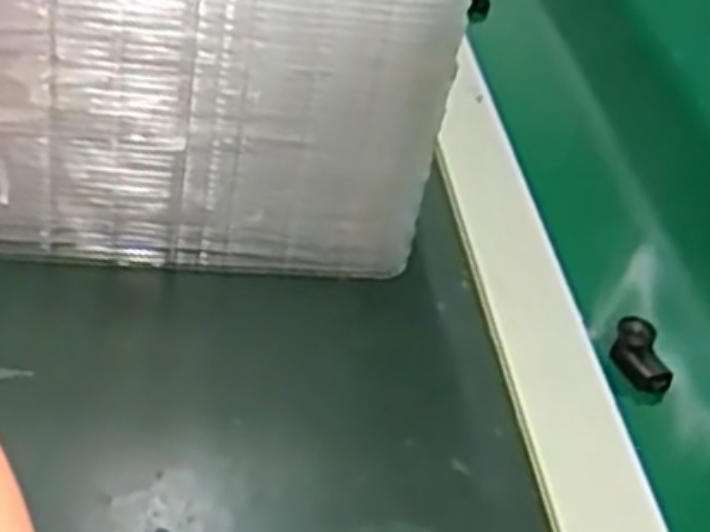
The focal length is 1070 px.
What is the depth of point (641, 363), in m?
0.44
